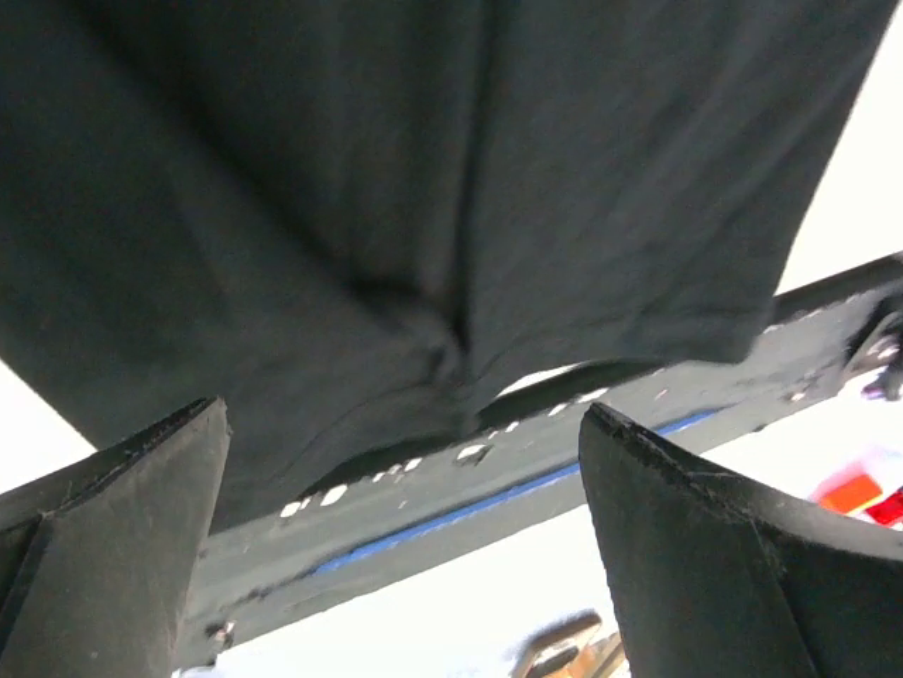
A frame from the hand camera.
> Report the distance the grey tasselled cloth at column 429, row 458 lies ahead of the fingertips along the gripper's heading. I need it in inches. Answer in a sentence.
There isn't a grey tasselled cloth in this view.
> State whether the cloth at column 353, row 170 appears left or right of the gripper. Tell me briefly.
Left.
